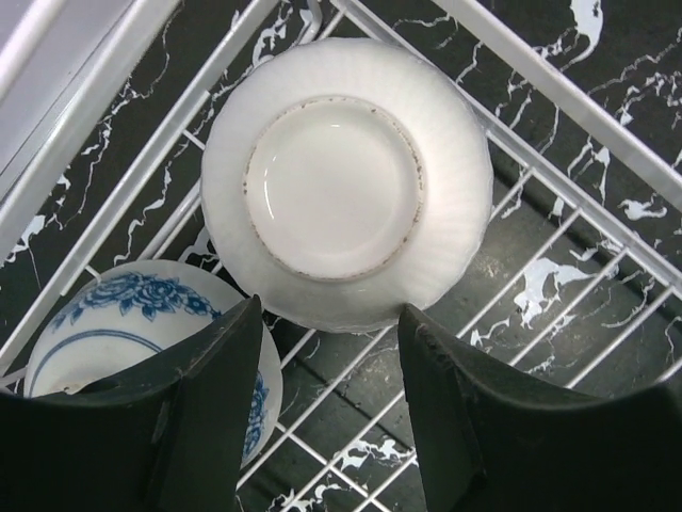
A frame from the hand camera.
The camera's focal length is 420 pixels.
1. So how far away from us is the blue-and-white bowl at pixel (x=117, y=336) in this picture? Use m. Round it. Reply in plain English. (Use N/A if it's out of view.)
In camera coordinates, the blue-and-white bowl at pixel (x=117, y=336) has a depth of 0.16 meters.
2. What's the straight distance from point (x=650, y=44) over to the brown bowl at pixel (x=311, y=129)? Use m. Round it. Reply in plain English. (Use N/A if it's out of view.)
N/A
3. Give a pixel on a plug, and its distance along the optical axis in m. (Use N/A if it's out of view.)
N/A
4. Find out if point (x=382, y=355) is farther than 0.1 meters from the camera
yes
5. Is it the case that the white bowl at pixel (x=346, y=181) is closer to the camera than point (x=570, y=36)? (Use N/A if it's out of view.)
yes
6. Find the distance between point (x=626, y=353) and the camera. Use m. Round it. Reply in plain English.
The distance from the camera to point (x=626, y=353) is 0.23 meters.
